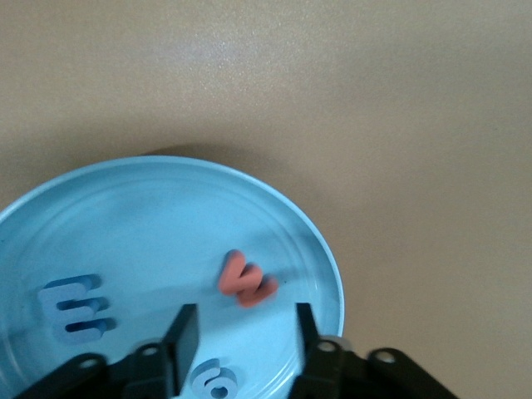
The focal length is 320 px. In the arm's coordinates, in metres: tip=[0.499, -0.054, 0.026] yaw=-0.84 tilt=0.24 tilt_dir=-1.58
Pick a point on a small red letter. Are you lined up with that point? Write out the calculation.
Small red letter: at (244, 282)
Where the gripper would land: (241, 292)
Error right in the image: about 0.002 m
Error up in the image: about 0.007 m
Image right, in the arm's axes = (cos(yaw), sin(yaw)) = (cos(-0.84), sin(-0.84)) = (0.667, -0.745)
Image up, in the arm's axes = (-sin(yaw), cos(yaw)) = (0.745, 0.667)
Move = error right * image right + error up * image up = 0.002 * (0.667, -0.745) + 0.007 * (0.745, 0.667) = (0.007, 0.003) m
New position = tip + move = (0.499, -0.054) + (0.007, 0.003) = (0.506, -0.051) m
Length of the move = sqrt(0.007^2 + 0.003^2) = 0.008 m
Lined up (within 0.02 m)? 0.008 < 0.02, so yes
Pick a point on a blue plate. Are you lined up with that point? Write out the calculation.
Blue plate: at (150, 224)
Where the gripper would land: (241, 292)
Error right in the image: about -0.046 m
Error up in the image: about 0.044 m
Image right, in the arm's axes = (cos(yaw), sin(yaw)) = (cos(-0.84), sin(-0.84)) = (0.667, -0.745)
Image up, in the arm's axes = (-sin(yaw), cos(yaw)) = (0.745, 0.667)
Move = error right * image right + error up * image up = -0.046 * (0.667, -0.745) + 0.044 * (0.745, 0.667) = (0.002, 0.064) m
New position = tip + move = (0.499, -0.054) + (0.002, 0.064) = (0.501, 0.010) m
Length of the move = sqrt(0.002^2 + 0.064^2) = 0.064 m
Lined up (within 0.02 m)? 0.064 >= 0.02, so no
